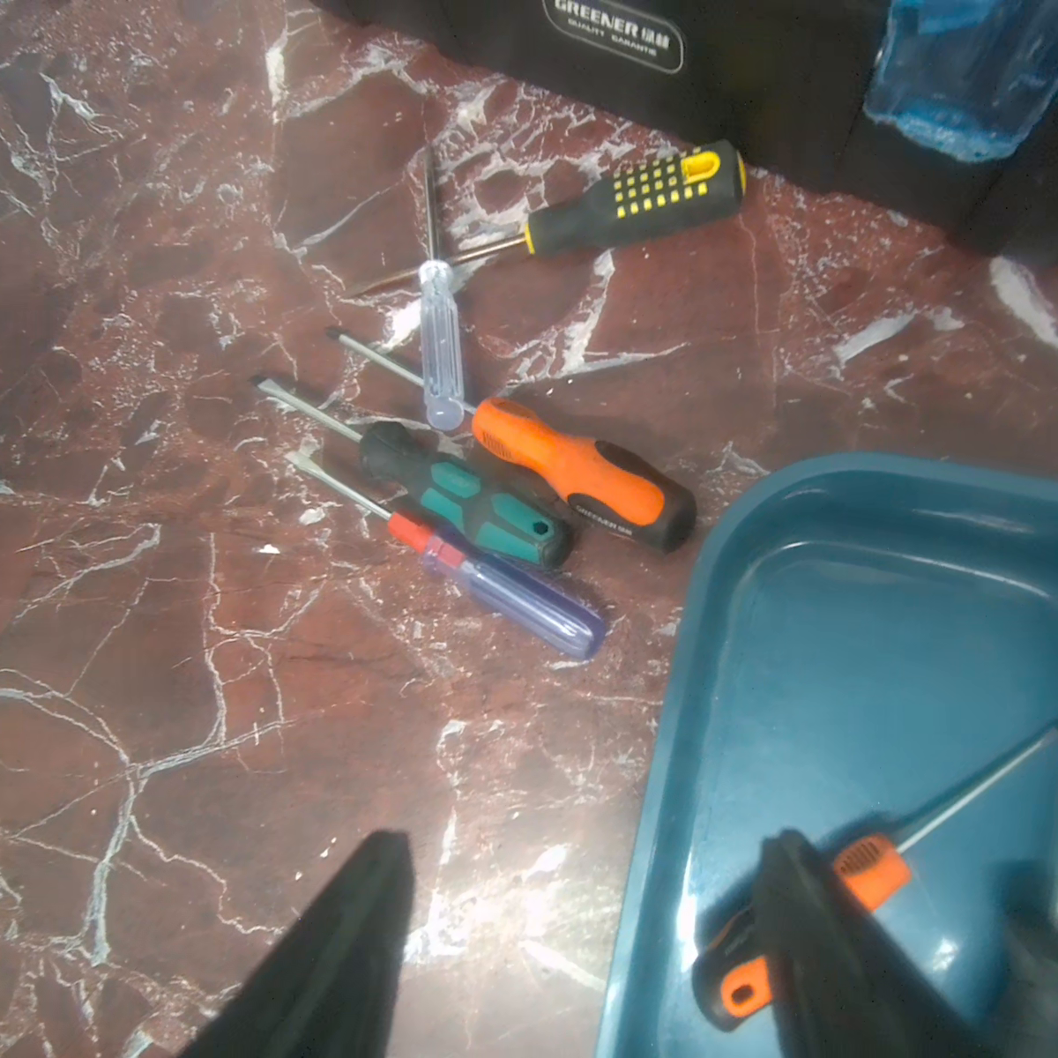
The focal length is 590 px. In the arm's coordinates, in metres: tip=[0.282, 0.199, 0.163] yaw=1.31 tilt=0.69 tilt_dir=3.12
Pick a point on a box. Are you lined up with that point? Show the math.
Box: at (893, 661)
Spot straight below the gripper: (655, 735)
Error right in the image ≈ 0.091 m
Error up in the image ≈ 0.027 m
Image right, in the arm's axes = (cos(yaw), sin(yaw)) = (cos(1.31), sin(1.31)) = (0.258, 0.966)
Image up, in the arm's axes = (-sin(yaw), cos(yaw)) = (-0.966, 0.258)
Move = error right · image right + error up · image up = 0.091 · (0.258, 0.966) + 0.027 · (-0.966, 0.258) = (-0.003, 0.095) m
New position = tip + move = (0.282, 0.199) + (-0.003, 0.095) = (0.279, 0.294) m
Length of the move = √((-0.003)² + 0.095²) = 0.095 m
Lined up (within 0.02 m)? 0.095 ≥ 0.02, so no
